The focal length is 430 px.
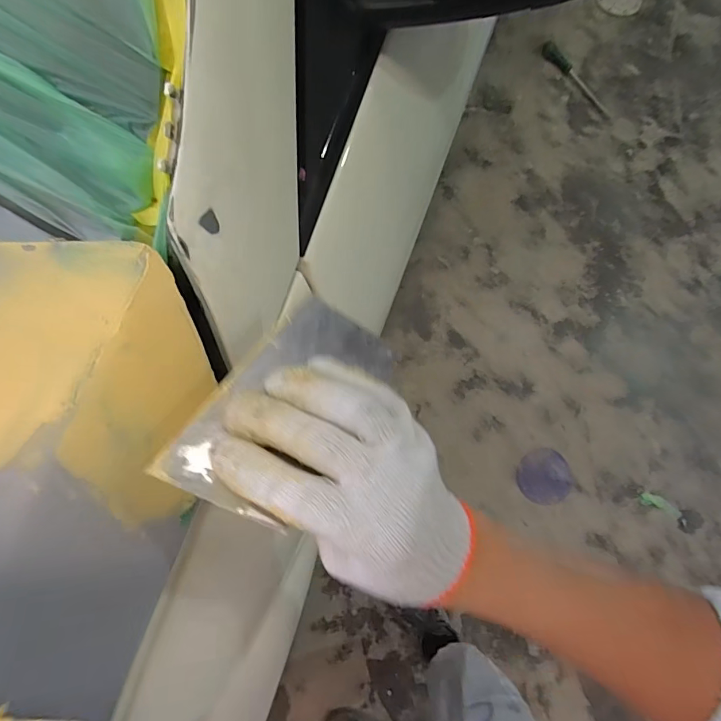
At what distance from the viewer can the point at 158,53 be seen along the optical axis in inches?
9.33

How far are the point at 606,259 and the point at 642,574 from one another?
0.85m

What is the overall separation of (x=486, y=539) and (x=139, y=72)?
1129mm

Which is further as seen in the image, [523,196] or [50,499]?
[523,196]

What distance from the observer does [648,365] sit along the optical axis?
1204 mm

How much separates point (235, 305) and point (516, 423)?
1.02 metres

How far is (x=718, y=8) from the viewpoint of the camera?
1449mm

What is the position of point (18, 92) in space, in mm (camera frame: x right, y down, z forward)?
(-194, -152, 241)

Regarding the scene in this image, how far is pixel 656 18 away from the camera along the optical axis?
1.31 metres

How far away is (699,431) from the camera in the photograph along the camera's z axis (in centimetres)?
115.4

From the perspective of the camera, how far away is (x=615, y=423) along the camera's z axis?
1155 millimetres

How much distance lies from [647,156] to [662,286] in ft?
1.38

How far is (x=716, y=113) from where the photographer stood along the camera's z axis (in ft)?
4.29

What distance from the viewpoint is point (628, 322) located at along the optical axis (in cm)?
123.3

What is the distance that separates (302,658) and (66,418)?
1.07 meters

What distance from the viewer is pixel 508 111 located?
129.2 centimetres

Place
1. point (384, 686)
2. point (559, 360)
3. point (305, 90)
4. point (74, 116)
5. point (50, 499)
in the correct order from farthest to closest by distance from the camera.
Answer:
1. point (559, 360)
2. point (384, 686)
3. point (305, 90)
4. point (74, 116)
5. point (50, 499)

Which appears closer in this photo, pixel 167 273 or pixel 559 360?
pixel 167 273

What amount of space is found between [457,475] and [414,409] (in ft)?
0.67

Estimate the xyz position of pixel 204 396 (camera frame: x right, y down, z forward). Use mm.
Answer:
(-99, 23, 271)

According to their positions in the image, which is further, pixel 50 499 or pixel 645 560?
pixel 645 560

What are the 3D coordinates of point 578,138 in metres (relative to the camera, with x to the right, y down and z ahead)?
(0.662, -0.674, 1.296)

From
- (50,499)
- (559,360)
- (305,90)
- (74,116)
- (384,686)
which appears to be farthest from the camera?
(559,360)
